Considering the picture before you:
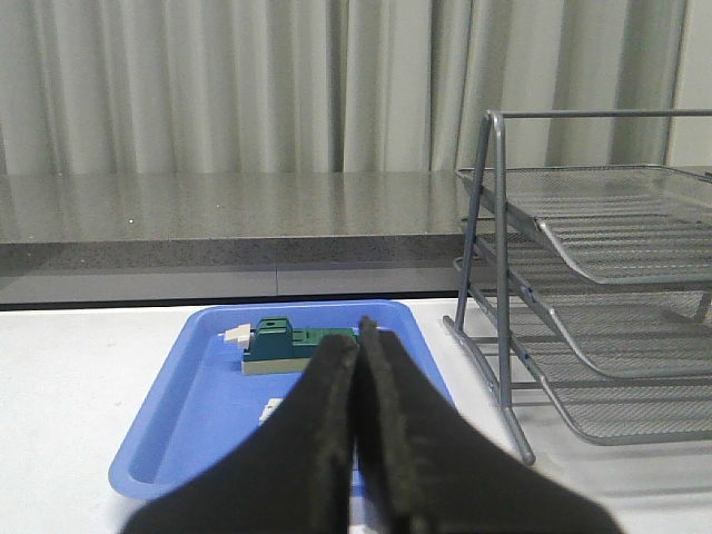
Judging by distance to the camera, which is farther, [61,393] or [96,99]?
[96,99]

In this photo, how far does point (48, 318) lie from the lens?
726 millimetres

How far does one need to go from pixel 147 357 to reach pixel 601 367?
477 millimetres

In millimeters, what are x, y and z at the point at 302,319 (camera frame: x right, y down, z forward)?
(-69, 97, 681)

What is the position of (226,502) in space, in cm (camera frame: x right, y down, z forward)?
(-1.5, 2.9, 6.1)

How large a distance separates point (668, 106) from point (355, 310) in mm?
972

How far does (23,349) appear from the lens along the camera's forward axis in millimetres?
644

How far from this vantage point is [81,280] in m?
0.750

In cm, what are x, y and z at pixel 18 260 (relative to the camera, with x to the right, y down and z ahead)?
(-45.2, 2.5, 73.4)

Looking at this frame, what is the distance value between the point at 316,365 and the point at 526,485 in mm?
48

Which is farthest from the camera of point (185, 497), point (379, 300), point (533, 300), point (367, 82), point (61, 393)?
point (367, 82)

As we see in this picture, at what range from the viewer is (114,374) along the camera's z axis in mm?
589

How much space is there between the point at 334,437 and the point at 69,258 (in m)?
0.762

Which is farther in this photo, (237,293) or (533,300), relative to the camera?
(237,293)

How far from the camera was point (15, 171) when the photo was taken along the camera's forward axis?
123.4 centimetres

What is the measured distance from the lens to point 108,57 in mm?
1231

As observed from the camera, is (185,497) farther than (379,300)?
No

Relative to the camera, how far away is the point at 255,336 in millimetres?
570

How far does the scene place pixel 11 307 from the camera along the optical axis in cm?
76.0

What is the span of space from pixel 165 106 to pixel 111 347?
777 millimetres

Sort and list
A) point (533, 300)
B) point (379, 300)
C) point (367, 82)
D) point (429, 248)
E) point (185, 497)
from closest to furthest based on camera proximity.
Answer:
1. point (185, 497)
2. point (533, 300)
3. point (379, 300)
4. point (429, 248)
5. point (367, 82)

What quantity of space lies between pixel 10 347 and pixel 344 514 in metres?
0.708

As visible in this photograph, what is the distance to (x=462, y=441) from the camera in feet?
0.242
